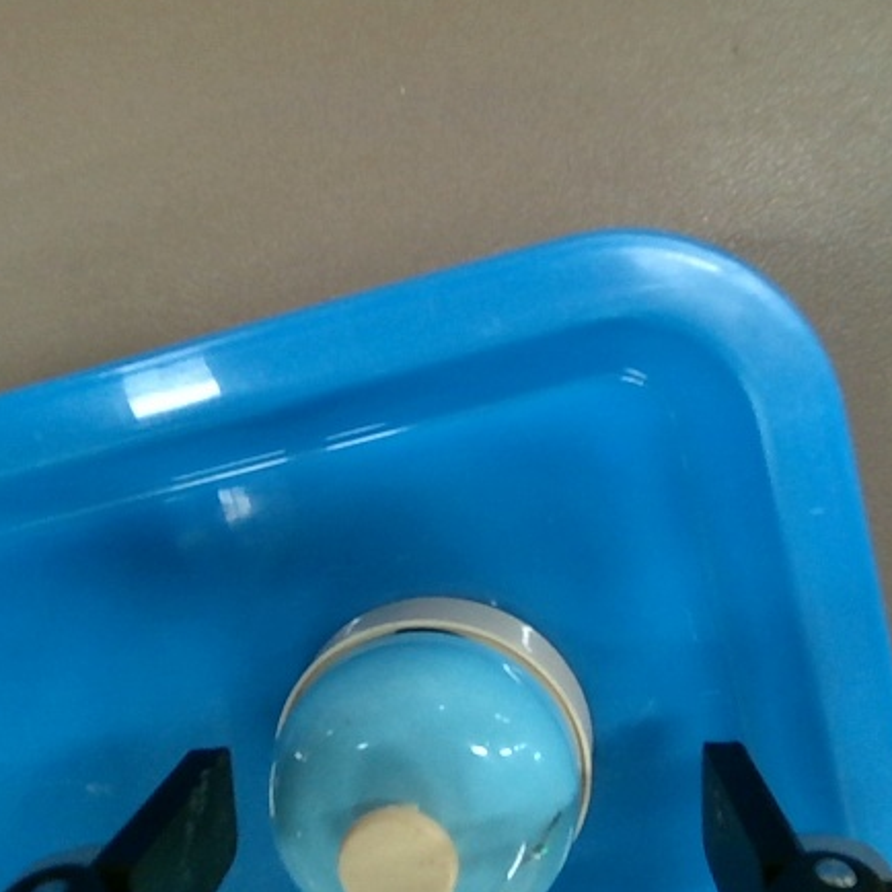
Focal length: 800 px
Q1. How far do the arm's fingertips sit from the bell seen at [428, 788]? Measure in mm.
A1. 32 mm

